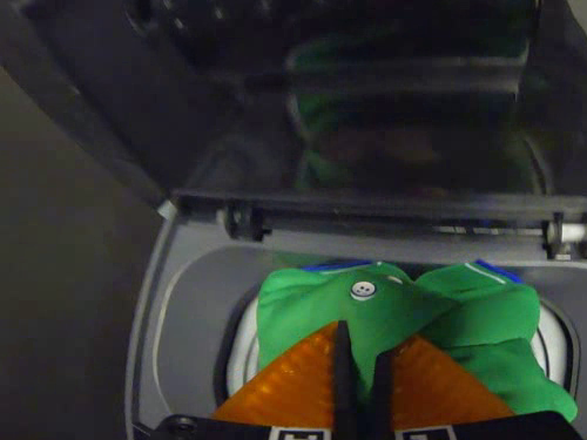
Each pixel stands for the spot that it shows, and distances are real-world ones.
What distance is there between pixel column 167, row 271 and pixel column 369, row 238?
About 18.0 cm.
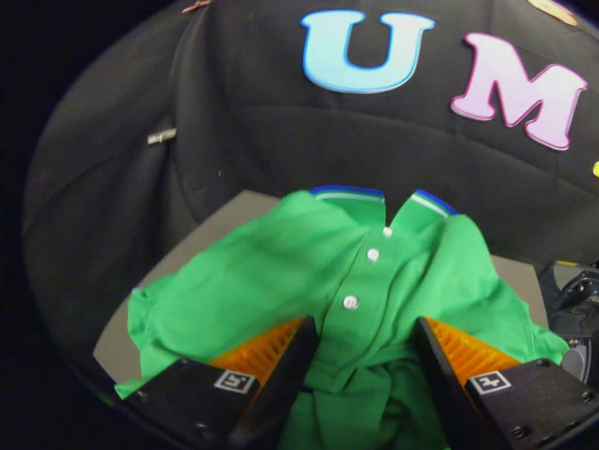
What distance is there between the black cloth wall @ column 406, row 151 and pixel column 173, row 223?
About 91.9 cm.
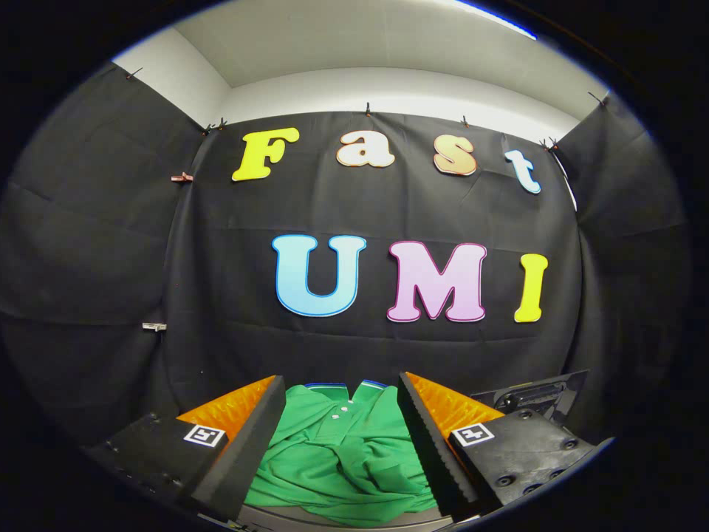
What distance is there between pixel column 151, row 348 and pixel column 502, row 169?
About 173.2 cm.
